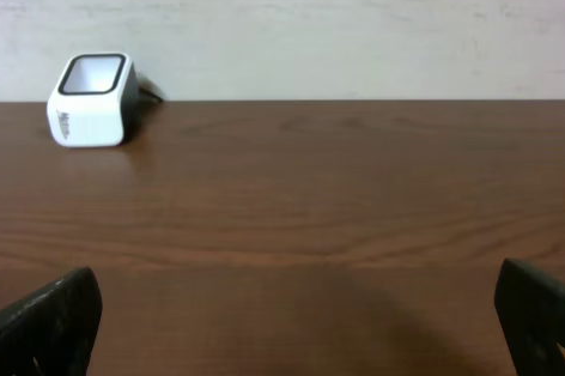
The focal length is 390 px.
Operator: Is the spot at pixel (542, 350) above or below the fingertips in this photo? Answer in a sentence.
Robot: In the photo, the spot at pixel (542, 350) is below the fingertips.
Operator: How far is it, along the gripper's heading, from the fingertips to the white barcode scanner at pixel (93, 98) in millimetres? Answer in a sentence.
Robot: The axial distance from the jaws to the white barcode scanner at pixel (93, 98) is 374 mm.
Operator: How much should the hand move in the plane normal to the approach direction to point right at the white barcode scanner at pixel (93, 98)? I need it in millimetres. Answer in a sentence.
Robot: To line the gripper up with the white barcode scanner at pixel (93, 98) in its own frame, it should move 237 mm left and 54 mm down.
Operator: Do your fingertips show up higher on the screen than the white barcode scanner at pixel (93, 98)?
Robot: No.
